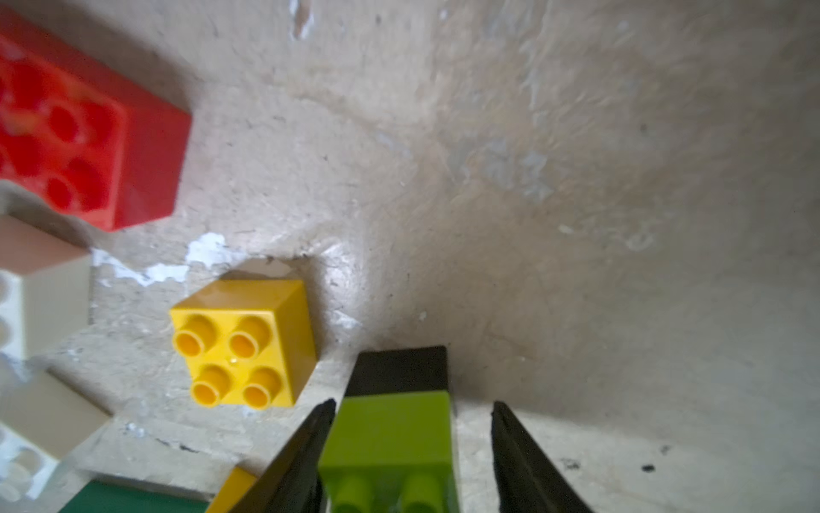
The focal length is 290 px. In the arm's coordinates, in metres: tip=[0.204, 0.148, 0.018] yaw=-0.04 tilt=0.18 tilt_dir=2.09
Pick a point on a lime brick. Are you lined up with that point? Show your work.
Lime brick: at (389, 437)
Going straight down, the gripper lands at: (412, 391)
Gap right in the image ≈ -0.003 m
Gap up in the image ≈ 0.016 m (as if seen from straight overhead; perspective puts the point's pixel below the landing spot)
Image right, in the arm's axes = (cos(yaw), sin(yaw)) = (cos(-0.04), sin(-0.04)) = (0.999, -0.040)
Image up, in the arm's axes = (-sin(yaw), cos(yaw)) = (0.040, 0.999)
Move = gap right × image right + gap up × image up = -0.003 × (0.999, -0.040) + 0.016 × (0.040, 0.999) = (-0.002, 0.016) m
Target = tip + move = (0.204, 0.148) + (-0.002, 0.016) = (0.202, 0.164) m
Length of the move = √((-0.002)² + 0.016²) = 0.016 m
Lined up (within 0.02 m)? 0.016 < 0.02, so yes
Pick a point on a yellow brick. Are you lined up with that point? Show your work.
Yellow brick: at (242, 345)
Going straight down, the gripper lands at: (412, 391)
Gap right in the image ≈ -0.046 m
Gap up in the image ≈ 0.030 m
Image right, in the arm's axes = (cos(yaw), sin(yaw)) = (cos(-0.04), sin(-0.04)) = (0.999, -0.040)
Image up, in the arm's axes = (-sin(yaw), cos(yaw)) = (0.040, 0.999)
Move = gap right × image right + gap up × image up = -0.046 × (0.999, -0.040) + 0.030 × (0.040, 0.999) = (-0.045, 0.032) m
Target = tip + move = (0.204, 0.148) + (-0.045, 0.032) = (0.159, 0.180) m
Length of the move = √((-0.045)² + 0.032²) = 0.055 m
Lined up (within 0.02 m)? 0.055 ≥ 0.02, so no
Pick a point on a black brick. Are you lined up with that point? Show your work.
Black brick: at (400, 370)
Going straight down, the gripper lands at: (412, 391)
Gap right in the image ≈ -0.003 m
Gap up in the image ≈ 0.017 m
Image right, in the arm's axes = (cos(yaw), sin(yaw)) = (cos(-0.04), sin(-0.04)) = (0.999, -0.040)
Image up, in the arm's axes = (-sin(yaw), cos(yaw)) = (0.040, 0.999)
Move = gap right × image right + gap up × image up = -0.003 × (0.999, -0.040) + 0.017 × (0.040, 0.999) = (-0.002, 0.017) m
Target = tip + move = (0.204, 0.148) + (-0.002, 0.017) = (0.202, 0.165) m
Length of the move = √((-0.002)² + 0.017²) = 0.017 m
Lined up (within 0.02 m)? 0.017 < 0.02, so yes
